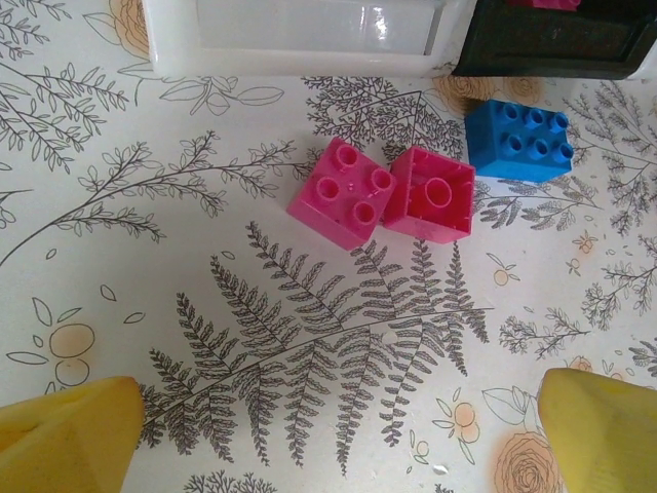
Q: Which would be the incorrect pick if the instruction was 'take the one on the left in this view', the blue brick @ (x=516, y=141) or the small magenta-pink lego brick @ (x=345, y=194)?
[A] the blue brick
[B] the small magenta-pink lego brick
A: A
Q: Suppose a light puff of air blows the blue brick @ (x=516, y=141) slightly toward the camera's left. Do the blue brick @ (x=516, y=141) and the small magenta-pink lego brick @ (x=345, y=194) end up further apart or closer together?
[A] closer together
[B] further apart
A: A
